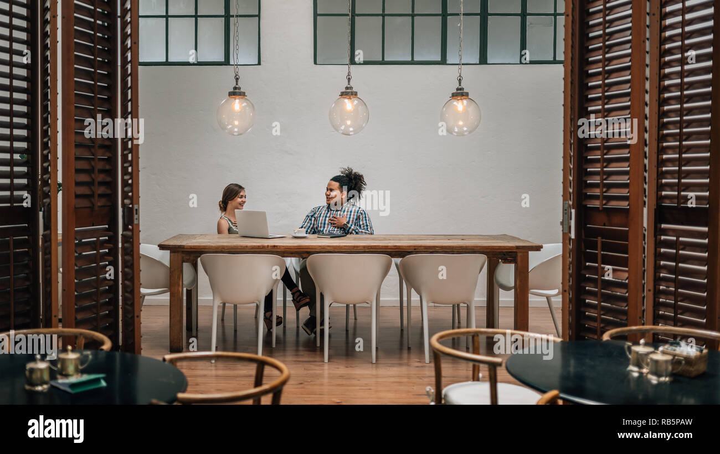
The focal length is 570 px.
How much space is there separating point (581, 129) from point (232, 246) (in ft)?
7.92

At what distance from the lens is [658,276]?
9.65ft

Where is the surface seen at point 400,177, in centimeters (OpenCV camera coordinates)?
(45, -55, 627)

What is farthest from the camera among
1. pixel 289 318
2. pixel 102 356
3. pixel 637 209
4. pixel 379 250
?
pixel 289 318

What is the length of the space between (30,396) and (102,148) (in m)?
2.32

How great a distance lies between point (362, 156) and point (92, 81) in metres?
3.25

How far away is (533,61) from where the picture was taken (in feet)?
20.4

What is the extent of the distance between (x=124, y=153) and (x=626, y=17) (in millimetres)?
3024

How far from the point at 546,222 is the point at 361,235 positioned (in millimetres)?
2527

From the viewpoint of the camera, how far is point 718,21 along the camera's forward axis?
106 inches

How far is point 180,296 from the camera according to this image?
163 inches

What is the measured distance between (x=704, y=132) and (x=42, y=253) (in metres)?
3.61

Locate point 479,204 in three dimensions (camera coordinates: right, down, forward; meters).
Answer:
(1.32, -0.25, 6.30)

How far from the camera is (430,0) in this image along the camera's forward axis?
6203 millimetres

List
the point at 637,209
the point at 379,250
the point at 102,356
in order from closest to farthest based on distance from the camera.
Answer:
the point at 102,356, the point at 637,209, the point at 379,250

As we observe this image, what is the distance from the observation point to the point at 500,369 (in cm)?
382

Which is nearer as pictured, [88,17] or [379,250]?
[88,17]

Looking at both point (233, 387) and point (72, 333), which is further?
point (233, 387)

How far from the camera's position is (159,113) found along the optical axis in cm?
623

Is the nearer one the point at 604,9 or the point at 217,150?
the point at 604,9

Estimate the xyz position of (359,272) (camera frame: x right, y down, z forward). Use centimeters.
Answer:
(-1, 32, 400)

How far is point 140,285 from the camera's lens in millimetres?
4285

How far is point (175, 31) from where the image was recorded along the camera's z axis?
620 centimetres
